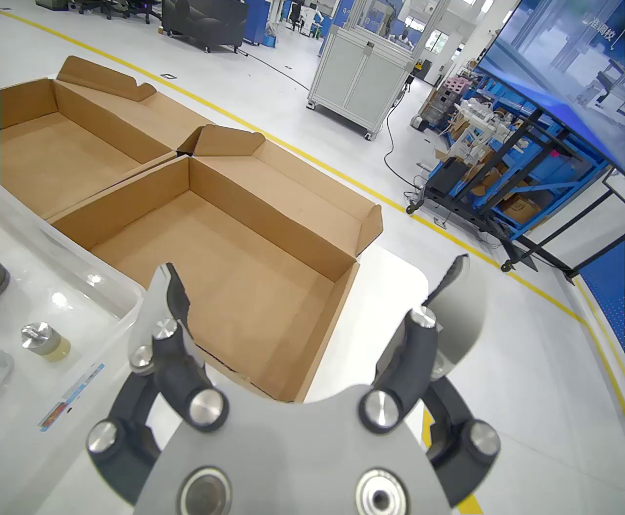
Distance, point 343,326 to point 462,170? [feet] Answer: 6.9 ft
What's the straight distance from point 331,150 over to point 163,36? [feet] Answer: 9.7 ft
Give the depth of point 343,326 relative to the camera. [feet] Answer: 1.2 ft
What's the distance from my viewpoint to point 84,243? [feet] Answer: 0.9 ft
